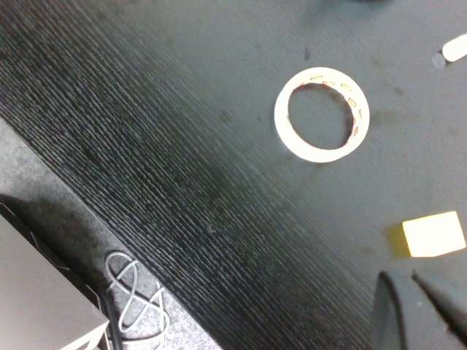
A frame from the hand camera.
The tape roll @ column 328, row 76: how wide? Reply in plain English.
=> The span of the tape roll @ column 328, row 76 from edge to edge is 9.9 cm.
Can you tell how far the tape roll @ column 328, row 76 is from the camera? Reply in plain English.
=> In this image, the depth of the tape roll @ column 328, row 76 is roughly 46.3 cm.
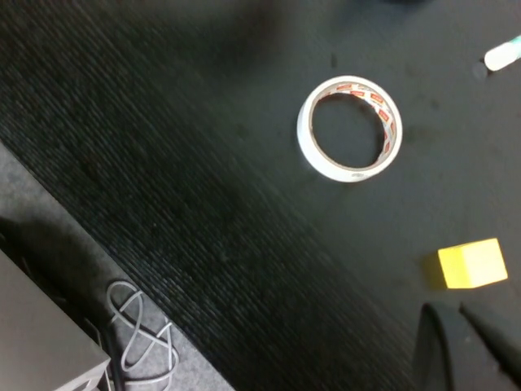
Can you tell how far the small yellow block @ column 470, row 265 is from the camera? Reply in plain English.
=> In this image, the depth of the small yellow block @ column 470, row 265 is roughly 43.4 cm.
